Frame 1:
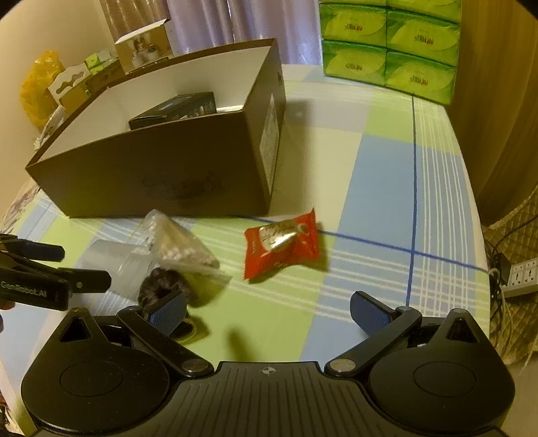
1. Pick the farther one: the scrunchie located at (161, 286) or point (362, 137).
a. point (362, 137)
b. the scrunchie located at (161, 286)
a.
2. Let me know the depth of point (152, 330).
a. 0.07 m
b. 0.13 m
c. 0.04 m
a.
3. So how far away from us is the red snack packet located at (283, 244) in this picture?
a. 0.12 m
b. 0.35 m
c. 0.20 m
c.
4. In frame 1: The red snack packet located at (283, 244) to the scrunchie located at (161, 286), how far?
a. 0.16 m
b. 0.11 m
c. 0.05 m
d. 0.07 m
b.
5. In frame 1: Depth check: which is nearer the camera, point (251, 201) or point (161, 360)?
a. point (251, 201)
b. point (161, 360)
b.
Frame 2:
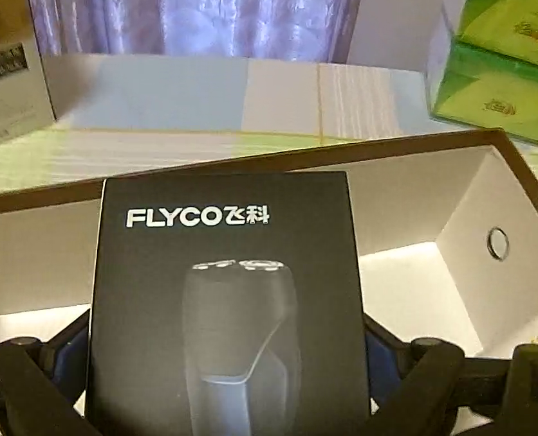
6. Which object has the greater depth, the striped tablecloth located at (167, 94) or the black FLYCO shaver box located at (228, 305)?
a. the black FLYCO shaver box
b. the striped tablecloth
b.
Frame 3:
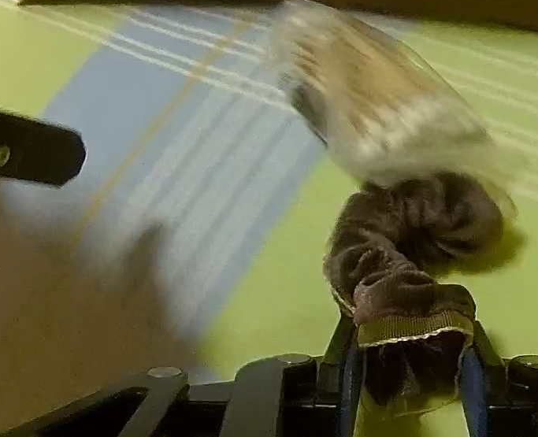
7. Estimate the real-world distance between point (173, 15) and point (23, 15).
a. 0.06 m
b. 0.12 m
b.
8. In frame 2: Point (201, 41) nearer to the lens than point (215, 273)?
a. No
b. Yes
a.
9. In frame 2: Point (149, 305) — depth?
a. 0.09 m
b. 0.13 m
b.
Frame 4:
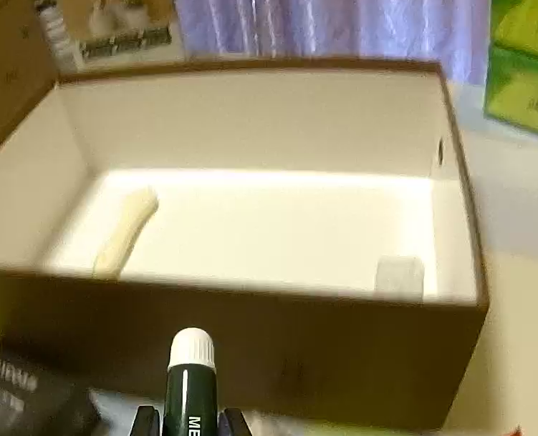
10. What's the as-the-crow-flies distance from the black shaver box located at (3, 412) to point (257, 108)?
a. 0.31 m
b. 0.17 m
a.
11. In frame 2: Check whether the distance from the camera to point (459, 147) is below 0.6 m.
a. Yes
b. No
a.
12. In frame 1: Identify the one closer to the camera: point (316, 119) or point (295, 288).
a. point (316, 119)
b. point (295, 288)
b.
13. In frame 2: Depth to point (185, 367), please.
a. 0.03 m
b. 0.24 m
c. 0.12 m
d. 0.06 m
c.
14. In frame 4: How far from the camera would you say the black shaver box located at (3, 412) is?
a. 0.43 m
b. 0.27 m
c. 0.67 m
b.
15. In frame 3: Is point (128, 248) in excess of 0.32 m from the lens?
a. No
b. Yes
a.
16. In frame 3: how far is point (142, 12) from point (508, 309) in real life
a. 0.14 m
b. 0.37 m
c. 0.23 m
c.
